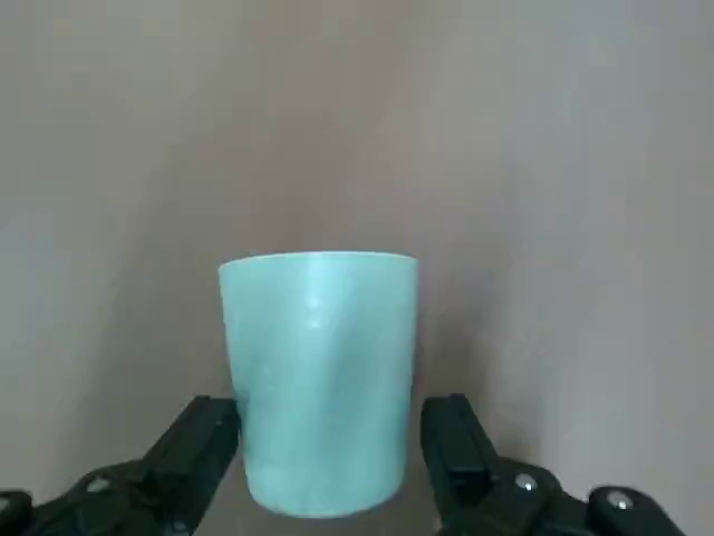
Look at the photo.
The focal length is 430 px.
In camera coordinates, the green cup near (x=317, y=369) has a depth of 13 cm.
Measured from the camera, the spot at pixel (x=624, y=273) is 18 cm away.
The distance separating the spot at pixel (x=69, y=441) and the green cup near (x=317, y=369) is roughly 16 cm.
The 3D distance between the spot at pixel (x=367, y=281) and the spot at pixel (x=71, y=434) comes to 18 cm.
